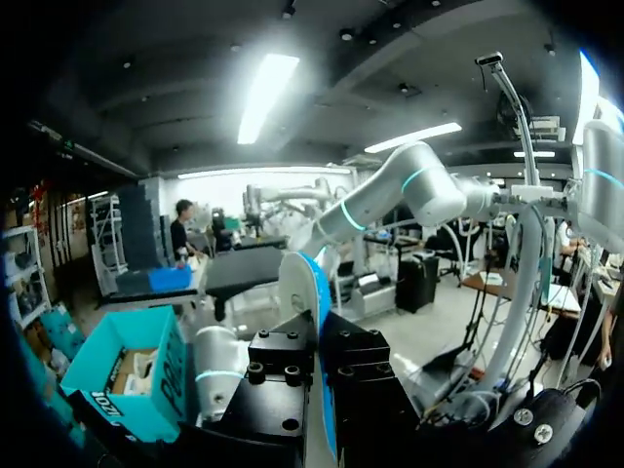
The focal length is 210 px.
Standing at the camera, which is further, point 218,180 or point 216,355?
point 218,180

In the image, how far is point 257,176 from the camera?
4.644 meters

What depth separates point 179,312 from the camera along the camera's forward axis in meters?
1.698

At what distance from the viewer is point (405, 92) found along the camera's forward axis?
218.9 centimetres

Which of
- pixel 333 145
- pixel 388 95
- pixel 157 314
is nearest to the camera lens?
pixel 157 314

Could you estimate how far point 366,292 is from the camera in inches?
75.82

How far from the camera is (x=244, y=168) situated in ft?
14.224

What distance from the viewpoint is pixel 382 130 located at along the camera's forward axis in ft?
11.835

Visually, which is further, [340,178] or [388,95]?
[340,178]

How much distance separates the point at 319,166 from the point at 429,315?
402.9 cm

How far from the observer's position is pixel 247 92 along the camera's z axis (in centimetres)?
213.6

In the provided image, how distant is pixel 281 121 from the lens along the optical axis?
3.124 metres

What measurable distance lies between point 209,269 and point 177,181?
3830mm

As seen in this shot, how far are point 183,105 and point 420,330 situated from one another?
161.26 inches

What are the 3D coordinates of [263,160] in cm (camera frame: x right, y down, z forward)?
(-127.3, -186.5, 447.0)

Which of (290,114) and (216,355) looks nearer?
(216,355)

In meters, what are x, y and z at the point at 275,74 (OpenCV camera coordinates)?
(-0.367, -1.422, 1.323)

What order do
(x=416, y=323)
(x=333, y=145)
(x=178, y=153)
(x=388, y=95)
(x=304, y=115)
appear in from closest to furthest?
(x=416, y=323) → (x=388, y=95) → (x=304, y=115) → (x=178, y=153) → (x=333, y=145)

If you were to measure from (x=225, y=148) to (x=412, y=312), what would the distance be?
189.41 inches

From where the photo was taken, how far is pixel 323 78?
198.3cm

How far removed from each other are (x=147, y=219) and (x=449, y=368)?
2.410 metres

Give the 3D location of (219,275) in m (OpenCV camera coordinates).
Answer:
(-0.702, 0.253, 1.344)

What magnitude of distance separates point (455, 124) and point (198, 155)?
5.318 metres
